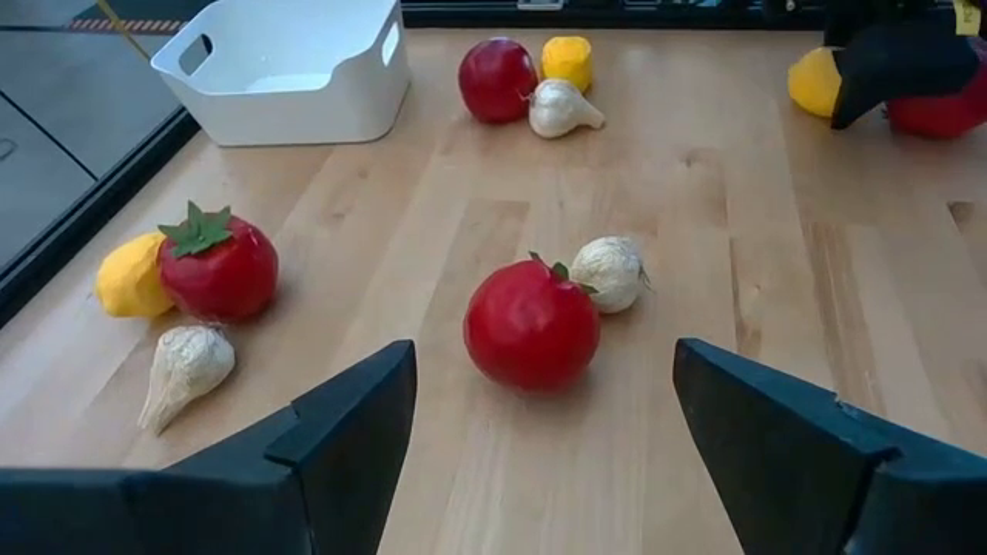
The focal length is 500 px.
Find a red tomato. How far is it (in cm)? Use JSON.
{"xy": [498, 76], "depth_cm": 41.7}
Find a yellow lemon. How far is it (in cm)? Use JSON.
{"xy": [131, 293], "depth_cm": 31.3}
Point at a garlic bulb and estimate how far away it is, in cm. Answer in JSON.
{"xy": [193, 353], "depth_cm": 27.8}
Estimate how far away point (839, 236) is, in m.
0.33
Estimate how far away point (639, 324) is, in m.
0.30
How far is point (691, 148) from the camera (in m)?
0.40
